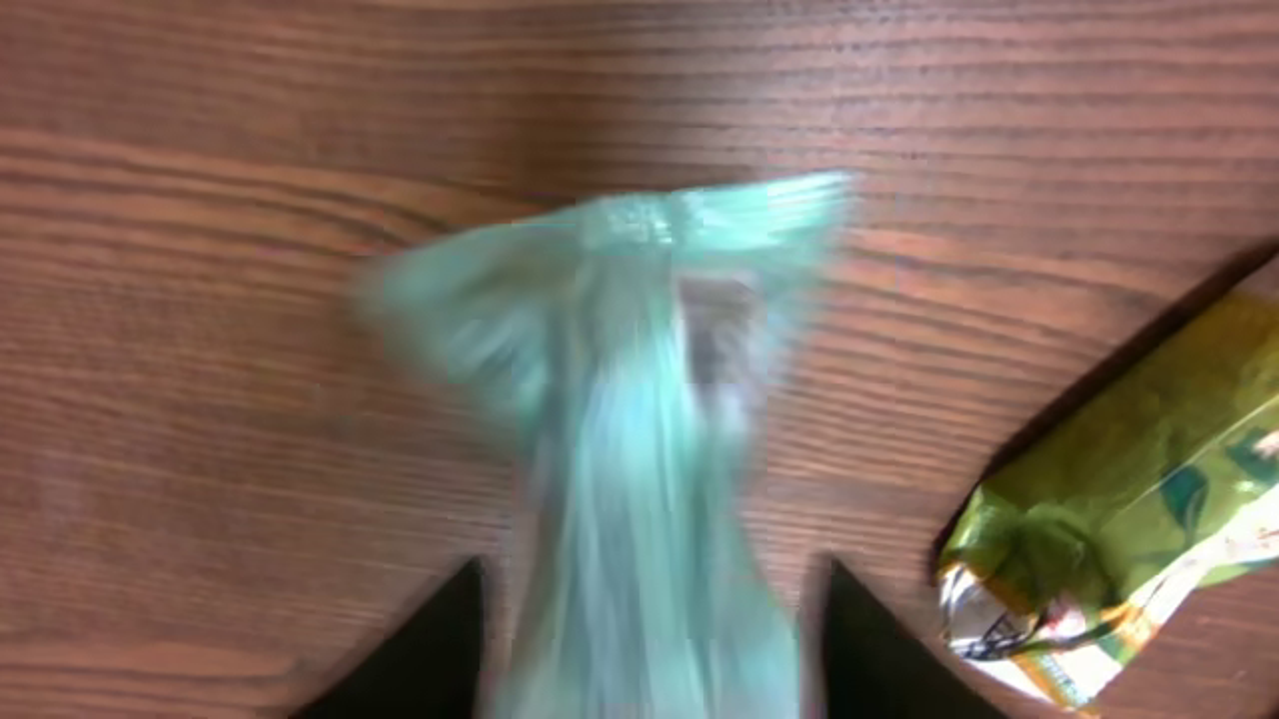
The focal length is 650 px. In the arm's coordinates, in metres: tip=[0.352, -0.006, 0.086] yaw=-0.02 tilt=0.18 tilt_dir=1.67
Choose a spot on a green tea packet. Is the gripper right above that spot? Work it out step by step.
Green tea packet: pixel (1126, 516)
Where the gripper would land: (645, 393)
Offset right in the picture ~ 0.122 m
Offset up in the picture ~ -0.023 m
Picture right, in the arm's axes = (cos(yaw), sin(yaw)) = (cos(-0.02), sin(-0.02)) = (1.000, -0.020)
Picture up, in the arm's axes = (-sin(yaw), cos(yaw)) = (0.020, 1.000)
Move = offset right * picture right + offset up * picture up = 0.122 * (1.000, -0.020) + (-0.023) * (0.020, 1.000) = (0.122, -0.025) m
Goal = tip + move = (0.352, -0.006) + (0.122, -0.025) = (0.474, -0.031) m
Distance to move = sqrt(0.122**2 + (-0.025)**2) = 0.125 m
Lined up (within 0.02 m)? 0.125 >= 0.02, so no
